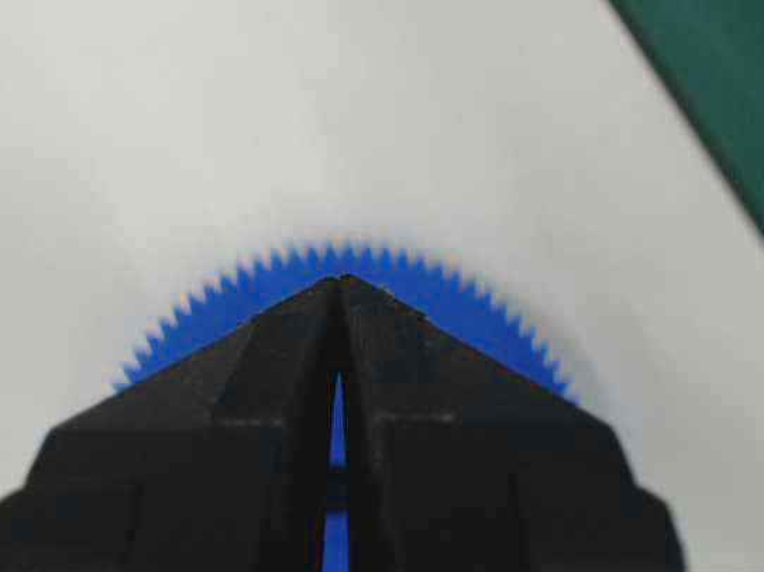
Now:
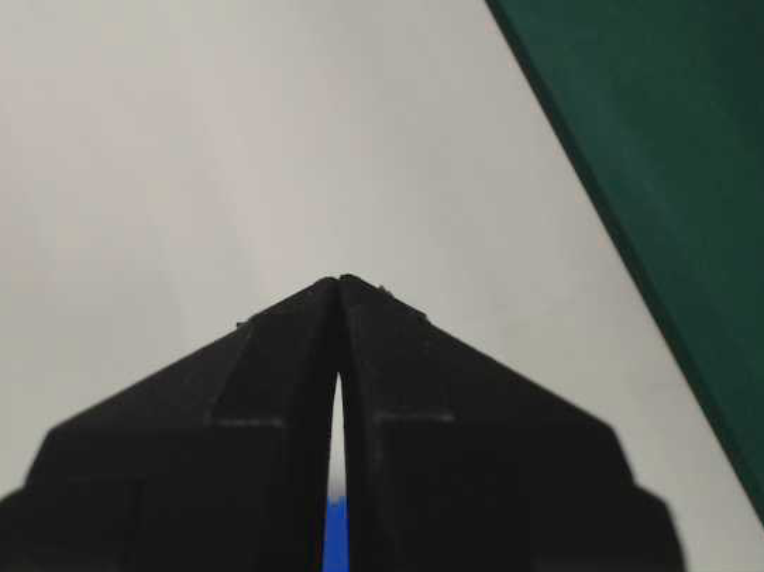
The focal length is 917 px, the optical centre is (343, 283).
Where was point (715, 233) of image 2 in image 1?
[742, 63]
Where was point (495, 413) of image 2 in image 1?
on the gripper
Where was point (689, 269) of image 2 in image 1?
[715, 107]
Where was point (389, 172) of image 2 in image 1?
[362, 34]
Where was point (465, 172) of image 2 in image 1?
[448, 25]
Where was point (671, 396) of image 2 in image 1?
[704, 250]
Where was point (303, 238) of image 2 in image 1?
[270, 117]
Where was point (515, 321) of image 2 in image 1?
[516, 184]
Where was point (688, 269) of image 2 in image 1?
[714, 107]
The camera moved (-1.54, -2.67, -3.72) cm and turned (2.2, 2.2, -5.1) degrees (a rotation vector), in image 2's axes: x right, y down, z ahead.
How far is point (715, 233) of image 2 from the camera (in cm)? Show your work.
In image 1: (742, 63)
Lens distortion: small
With the camera's turn undone = (742, 63) rotated by (-2.2, -2.2, 5.1) degrees = (714, 137)
Disparity in y = 137 - 233 = -96 px
Pixels from centre = 137 - 283 = -146 px
Depth = (focal length * move down - pixels from centre * move ahead) / disparity = (917 * (-2.67) - (-146) * (-3.72)) / (-96) = (-2448.39 - 543.12) / (-96) = -2991.51 / (-96) = 31.2 cm
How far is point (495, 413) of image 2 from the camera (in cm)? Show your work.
In image 1: it moves with the camera, so can't triangulate
Estimated depth ≈ 8.4 cm
